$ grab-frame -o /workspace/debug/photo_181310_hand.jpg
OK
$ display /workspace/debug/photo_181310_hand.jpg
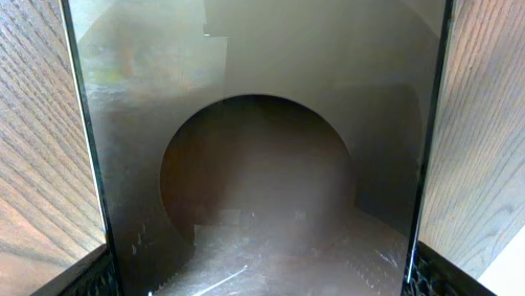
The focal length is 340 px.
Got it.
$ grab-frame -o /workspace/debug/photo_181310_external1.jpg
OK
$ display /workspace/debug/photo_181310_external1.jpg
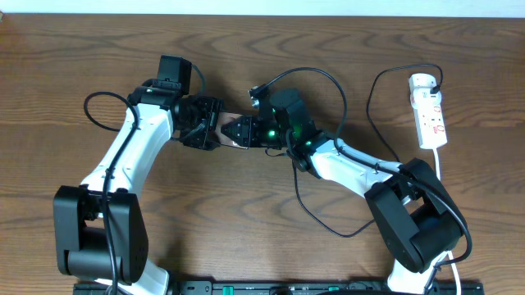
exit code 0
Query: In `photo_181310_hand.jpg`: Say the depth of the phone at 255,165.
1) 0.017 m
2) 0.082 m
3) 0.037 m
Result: 2)
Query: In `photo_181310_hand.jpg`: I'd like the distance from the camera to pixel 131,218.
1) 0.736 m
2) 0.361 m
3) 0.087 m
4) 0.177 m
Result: 3)
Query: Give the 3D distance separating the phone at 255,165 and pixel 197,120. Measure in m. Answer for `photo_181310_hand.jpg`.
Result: 0.017 m
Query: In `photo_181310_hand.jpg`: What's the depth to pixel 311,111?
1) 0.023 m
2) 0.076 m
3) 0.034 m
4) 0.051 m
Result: 2)
